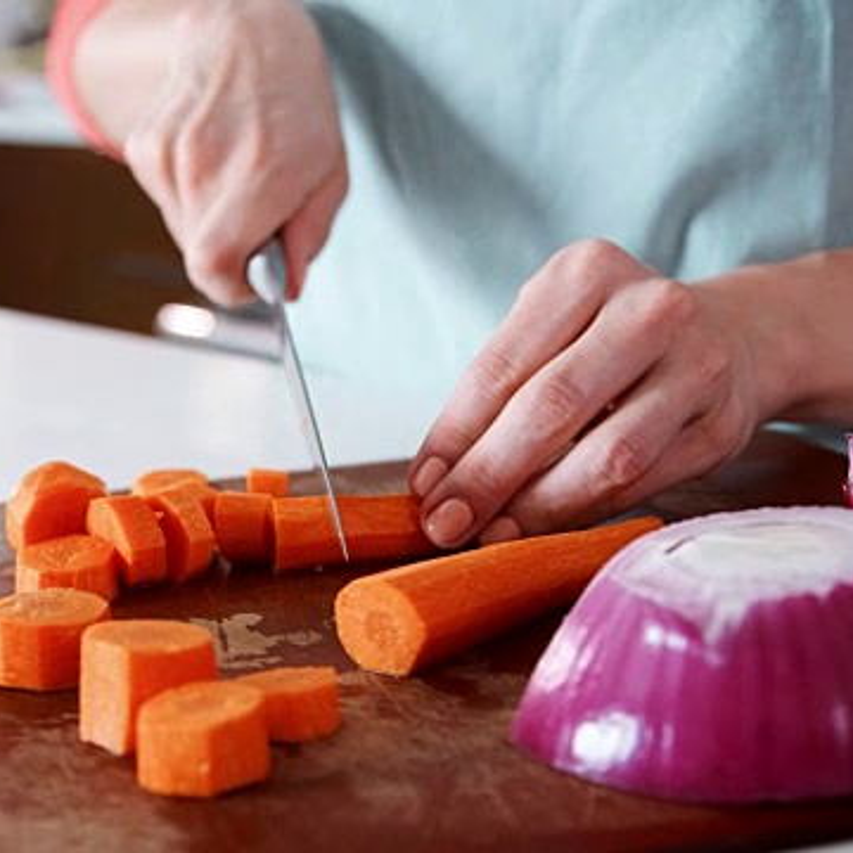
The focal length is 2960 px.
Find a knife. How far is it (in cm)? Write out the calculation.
Location: (276, 297)
Opposite edges: (261, 247), (347, 560)
Apparent span = √((347 - 261)² + (560 - 247)²) = 325 px
True span ≈ 8.1 cm
Depth = focal length × true span / apparent span = 2960 × 8.1 / 325 = 73.8 cm
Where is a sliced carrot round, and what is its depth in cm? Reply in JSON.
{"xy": [36, 638], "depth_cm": 59.8}
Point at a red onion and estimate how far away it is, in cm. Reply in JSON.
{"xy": [768, 664], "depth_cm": 53.4}
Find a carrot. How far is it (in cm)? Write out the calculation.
Location: (470, 595)
Opposite edges: (342, 640), (659, 524)
Apparent span = √((659 - 342)² + (640 - 524)²) = 338 px
True span ≈ 7.0 cm
Depth = focal length × true span / apparent span = 2960 × 7.0 / 338 = 61.3 cm
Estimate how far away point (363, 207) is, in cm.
89.4
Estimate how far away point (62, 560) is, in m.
0.656
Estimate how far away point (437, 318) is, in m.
0.886
